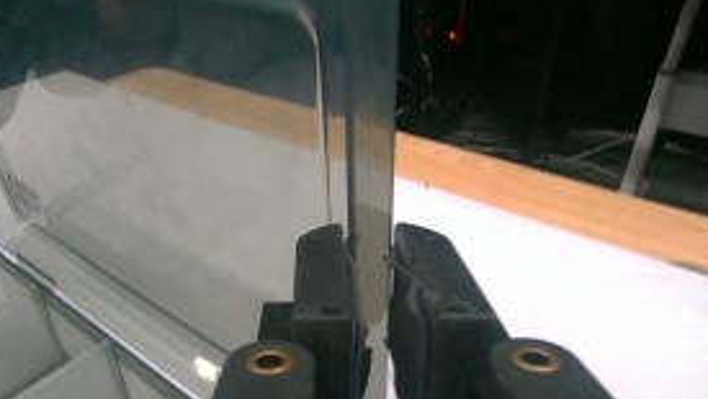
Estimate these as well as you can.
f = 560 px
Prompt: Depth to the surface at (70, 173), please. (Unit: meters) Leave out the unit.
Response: 0.203

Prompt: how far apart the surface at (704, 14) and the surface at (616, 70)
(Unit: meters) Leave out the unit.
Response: 0.310

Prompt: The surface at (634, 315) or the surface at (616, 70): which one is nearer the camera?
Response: surface at (634, 315)

